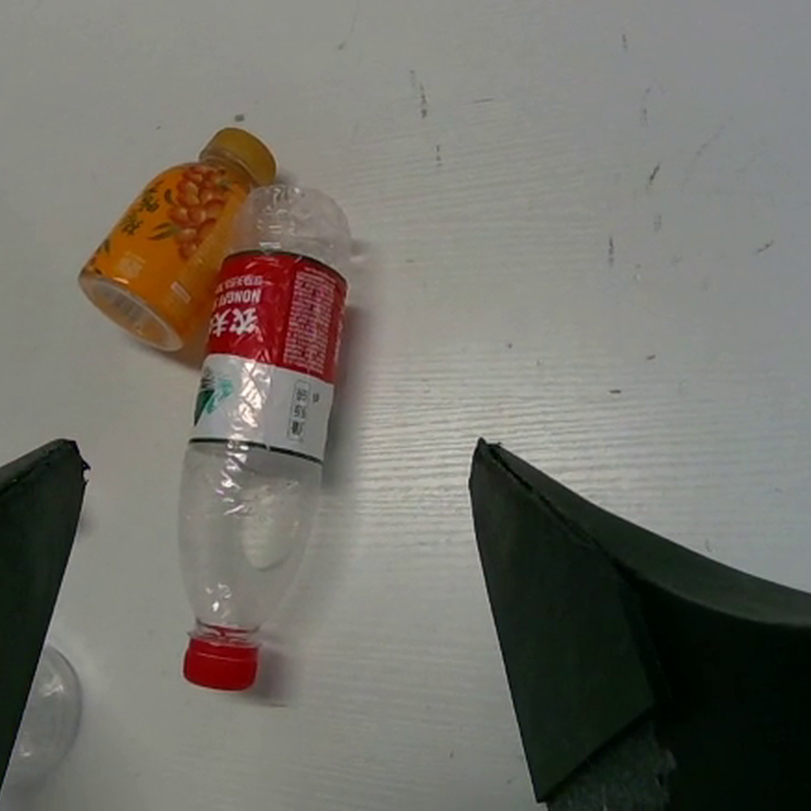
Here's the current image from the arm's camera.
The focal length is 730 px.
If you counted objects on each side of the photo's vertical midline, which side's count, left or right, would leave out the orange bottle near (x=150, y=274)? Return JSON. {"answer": "right"}
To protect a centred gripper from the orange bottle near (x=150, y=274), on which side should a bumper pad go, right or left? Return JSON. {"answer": "left"}
